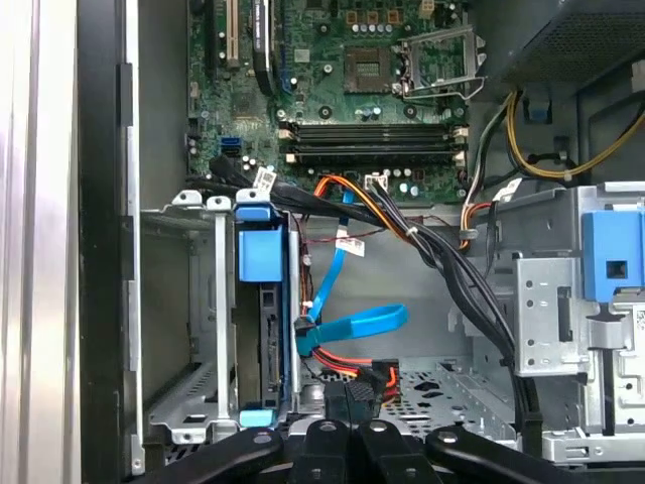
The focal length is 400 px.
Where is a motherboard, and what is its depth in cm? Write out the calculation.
Position in the image: (307, 90)
Edge pixels: (188, 97), (466, 103)
Apparent size = sqrt((466 - 188)**2 + (103 - 97)**2) = 278 px
True size ~ 24.4 cm
Depth = focal length * true size / apparent size = 400 * 24.4 / 278 = 35.1 cm
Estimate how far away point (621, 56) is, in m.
0.28
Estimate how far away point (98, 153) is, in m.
0.19
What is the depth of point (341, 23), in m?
0.35
